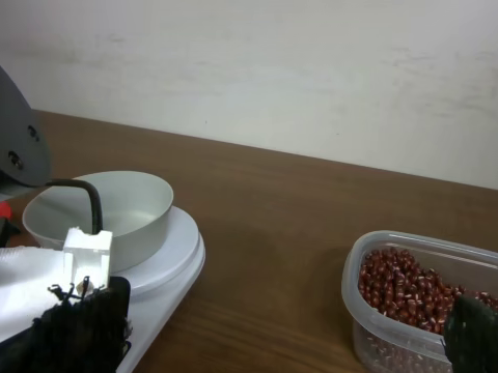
<question>Would the scale @ [173, 271] remain out ahead of the end effector after it moves 0.3 metres forward?</question>
<answer>no</answer>
<question>Where's the scale @ [173, 271] relative to the claw, left or right?</question>
<answer>My answer: left.</answer>
